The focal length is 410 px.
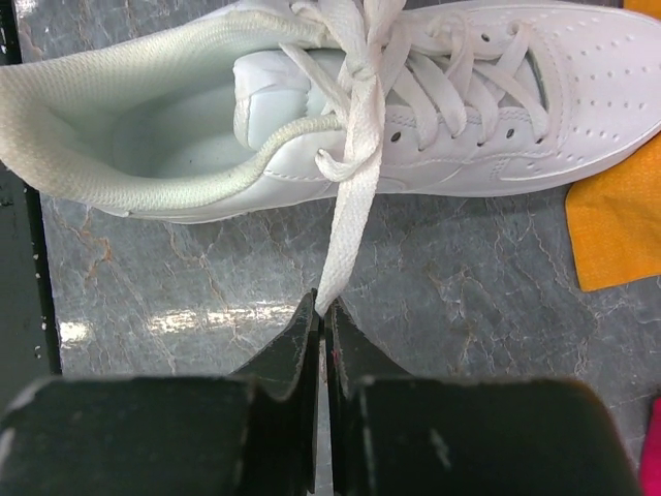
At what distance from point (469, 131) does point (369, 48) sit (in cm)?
5.2

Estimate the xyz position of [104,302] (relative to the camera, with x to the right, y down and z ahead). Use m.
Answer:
(-0.139, 0.033, 0.250)

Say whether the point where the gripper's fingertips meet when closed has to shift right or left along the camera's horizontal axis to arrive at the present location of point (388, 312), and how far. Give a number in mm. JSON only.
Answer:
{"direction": "right", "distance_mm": 38}

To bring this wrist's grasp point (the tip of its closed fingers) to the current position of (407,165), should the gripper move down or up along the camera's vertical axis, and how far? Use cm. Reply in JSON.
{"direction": "up", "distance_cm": 5.1}

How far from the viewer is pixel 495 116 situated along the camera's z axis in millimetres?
145

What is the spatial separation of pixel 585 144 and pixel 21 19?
0.319m

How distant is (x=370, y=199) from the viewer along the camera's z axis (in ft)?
0.393

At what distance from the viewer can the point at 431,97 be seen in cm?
13.7

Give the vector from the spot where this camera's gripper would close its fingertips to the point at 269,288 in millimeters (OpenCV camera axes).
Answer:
(-33, 3, 92)

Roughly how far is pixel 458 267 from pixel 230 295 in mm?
135

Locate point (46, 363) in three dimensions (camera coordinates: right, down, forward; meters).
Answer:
(-0.179, 0.073, 0.254)

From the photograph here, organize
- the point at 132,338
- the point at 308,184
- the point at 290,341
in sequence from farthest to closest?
the point at 132,338 → the point at 308,184 → the point at 290,341

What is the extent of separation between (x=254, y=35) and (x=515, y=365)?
21.7 centimetres

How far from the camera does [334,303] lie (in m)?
0.131

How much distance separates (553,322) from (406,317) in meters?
0.084

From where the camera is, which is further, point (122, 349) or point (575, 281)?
point (122, 349)

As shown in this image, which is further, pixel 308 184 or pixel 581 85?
pixel 581 85

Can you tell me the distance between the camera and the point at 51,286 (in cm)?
25.2

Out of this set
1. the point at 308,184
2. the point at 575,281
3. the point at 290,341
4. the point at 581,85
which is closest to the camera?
the point at 290,341

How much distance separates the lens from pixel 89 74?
0.484 feet

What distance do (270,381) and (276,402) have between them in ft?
0.112

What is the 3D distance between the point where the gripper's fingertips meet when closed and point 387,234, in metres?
0.097

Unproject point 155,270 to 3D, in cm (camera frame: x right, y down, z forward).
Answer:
(-10.5, 1.3, 24.6)

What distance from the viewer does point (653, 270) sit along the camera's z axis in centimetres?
22.2

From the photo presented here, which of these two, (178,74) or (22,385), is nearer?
(178,74)

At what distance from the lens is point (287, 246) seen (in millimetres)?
239

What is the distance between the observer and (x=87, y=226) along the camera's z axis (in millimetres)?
248
